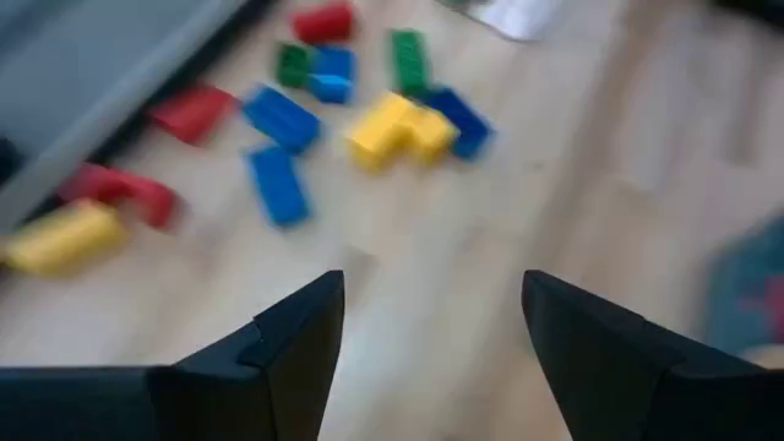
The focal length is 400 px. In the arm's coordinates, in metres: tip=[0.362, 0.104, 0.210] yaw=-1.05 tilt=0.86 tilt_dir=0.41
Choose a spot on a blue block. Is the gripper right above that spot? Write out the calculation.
Blue block: at (289, 124)
Where the gripper would land: (378, 382)
Gap right in the image ≈ -0.080 m
Gap up in the image ≈ 0.194 m
Image right, in the arm's axes = (cos(yaw), sin(yaw)) = (cos(-1.05), sin(-1.05)) = (0.498, -0.867)
Image up, in the arm's axes = (-sin(yaw), cos(yaw)) = (0.867, 0.498)
Move = gap right × image right + gap up × image up = -0.080 × (0.498, -0.867) + 0.194 × (0.867, 0.498) = (0.128, 0.166) m
Goal = tip + move = (0.362, 0.104) + (0.128, 0.166) = (0.490, 0.270) m
Length of the move = √(0.128² + 0.166²) = 0.210 m
Lined up (within 0.02 m)? 0.210 ≥ 0.02, so no
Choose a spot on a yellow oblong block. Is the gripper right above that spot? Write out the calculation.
Yellow oblong block: at (64, 240)
Where the gripper would land: (378, 382)
Gap right in the image ≈ -0.218 m
Gap up in the image ≈ 0.082 m
Image right, in the arm's axes = (cos(yaw), sin(yaw)) = (cos(-1.05), sin(-1.05)) = (0.498, -0.867)
Image up, in the arm's axes = (-sin(yaw), cos(yaw)) = (0.867, 0.498)
Move = gap right × image right + gap up × image up = -0.218 × (0.498, -0.867) + 0.082 × (0.867, 0.498) = (-0.037, 0.230) m
Goal = tip + move = (0.362, 0.104) + (-0.037, 0.230) = (0.325, 0.334) m
Length of the move = √((-0.037)² + 0.230²) = 0.233 m
Lined up (within 0.02 m)? 0.233 ≥ 0.02, so no
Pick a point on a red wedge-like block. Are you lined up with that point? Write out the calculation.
Red wedge-like block: at (191, 112)
Where the gripper would land: (378, 382)
Gap right in the image ≈ -0.160 m
Gap up in the image ≈ 0.200 m
Image right, in the arm's axes = (cos(yaw), sin(yaw)) = (cos(-1.05), sin(-1.05)) = (0.498, -0.867)
Image up, in the arm's axes = (-sin(yaw), cos(yaw)) = (0.867, 0.498)
Move = gap right × image right + gap up × image up = -0.160 × (0.498, -0.867) + 0.200 × (0.867, 0.498) = (0.094, 0.238) m
Goal = tip + move = (0.362, 0.104) + (0.094, 0.238) = (0.456, 0.342) m
Length of the move = √(0.094² + 0.238²) = 0.256 m
Lined up (within 0.02 m)? 0.256 ≥ 0.02, so no
